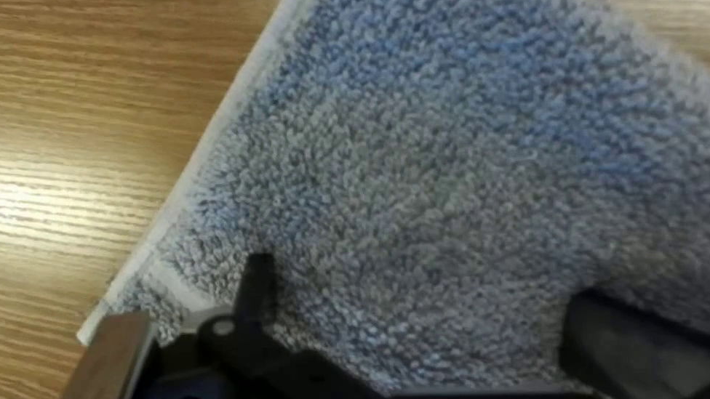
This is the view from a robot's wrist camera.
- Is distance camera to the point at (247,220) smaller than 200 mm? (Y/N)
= Y
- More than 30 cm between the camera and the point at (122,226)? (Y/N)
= N
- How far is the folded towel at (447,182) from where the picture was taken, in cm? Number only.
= 14.8
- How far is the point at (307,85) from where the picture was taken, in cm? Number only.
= 15.3
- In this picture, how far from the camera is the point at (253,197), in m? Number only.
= 0.161
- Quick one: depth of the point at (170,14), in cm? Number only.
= 17.5
